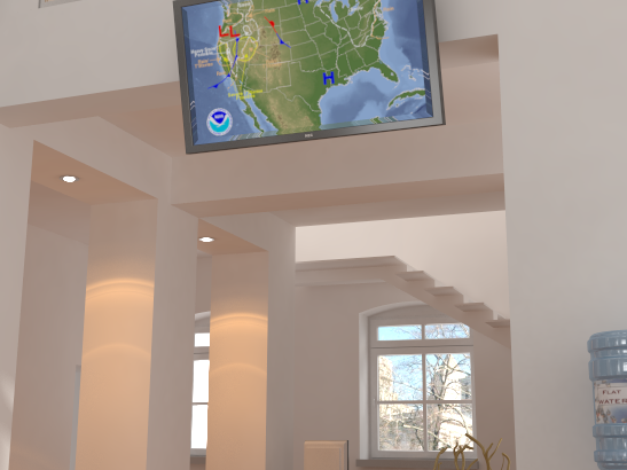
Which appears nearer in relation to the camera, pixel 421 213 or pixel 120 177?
pixel 120 177

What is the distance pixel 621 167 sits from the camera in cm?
459

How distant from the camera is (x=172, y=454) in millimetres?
8022

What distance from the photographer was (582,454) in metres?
4.41

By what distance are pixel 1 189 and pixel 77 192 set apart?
5.45 ft

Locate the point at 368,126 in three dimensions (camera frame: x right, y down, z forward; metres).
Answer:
(0.27, -0.53, 4.99)

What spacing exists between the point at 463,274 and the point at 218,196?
409cm

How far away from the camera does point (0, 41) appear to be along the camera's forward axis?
6.07m

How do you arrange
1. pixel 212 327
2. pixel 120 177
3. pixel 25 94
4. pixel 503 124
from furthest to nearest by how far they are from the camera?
pixel 212 327
pixel 120 177
pixel 25 94
pixel 503 124

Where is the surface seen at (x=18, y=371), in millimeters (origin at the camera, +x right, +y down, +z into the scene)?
(-3055, 1420, 10471)

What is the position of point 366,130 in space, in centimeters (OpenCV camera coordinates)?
(26, -52, 500)

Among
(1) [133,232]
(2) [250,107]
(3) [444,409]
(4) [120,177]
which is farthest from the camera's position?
(3) [444,409]

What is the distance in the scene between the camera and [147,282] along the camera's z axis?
313 inches

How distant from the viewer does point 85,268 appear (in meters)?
11.7

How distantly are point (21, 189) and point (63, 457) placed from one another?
18.0ft

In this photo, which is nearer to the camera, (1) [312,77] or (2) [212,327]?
(1) [312,77]

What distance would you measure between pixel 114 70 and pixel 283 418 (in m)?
5.31

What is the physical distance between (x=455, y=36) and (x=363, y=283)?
6.91 meters

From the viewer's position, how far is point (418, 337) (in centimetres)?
1354

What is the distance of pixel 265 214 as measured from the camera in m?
10.1

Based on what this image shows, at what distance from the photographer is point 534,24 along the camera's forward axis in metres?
4.87

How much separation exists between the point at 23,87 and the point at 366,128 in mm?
2215

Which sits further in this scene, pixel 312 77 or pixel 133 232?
pixel 133 232
